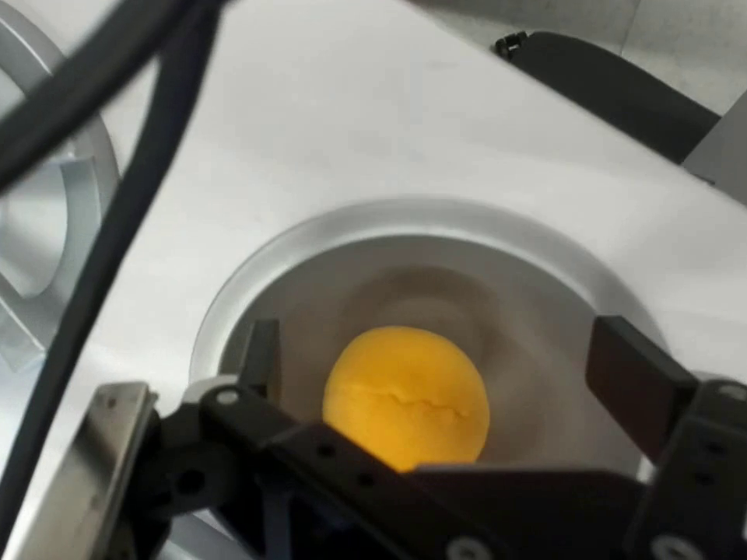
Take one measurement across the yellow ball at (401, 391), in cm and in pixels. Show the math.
Actual span ≈ 5.9 cm
Edge pixels: (342, 352), (484, 446)
Apparent span = √((484 - 342)² + (446 - 352)²) = 170 px
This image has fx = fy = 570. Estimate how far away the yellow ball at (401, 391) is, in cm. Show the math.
Depth = focal length · actual span / apparent span = 570 · 5.9 / 170 = 19.8 cm
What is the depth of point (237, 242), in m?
0.195
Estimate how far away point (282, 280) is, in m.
0.197
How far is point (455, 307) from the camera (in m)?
0.196
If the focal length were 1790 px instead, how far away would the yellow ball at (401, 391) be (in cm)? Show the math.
Depth = focal length · actual span / apparent span = 1790 · 5.9 / 170 = 62.1 cm
